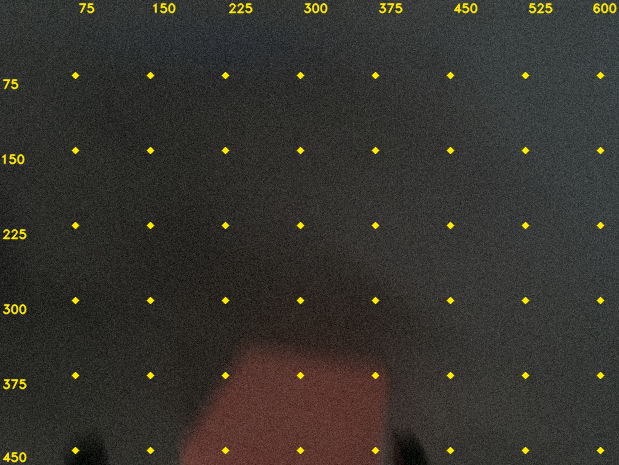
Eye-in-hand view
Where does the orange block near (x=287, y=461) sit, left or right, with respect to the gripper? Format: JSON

{"estimate": "right"}

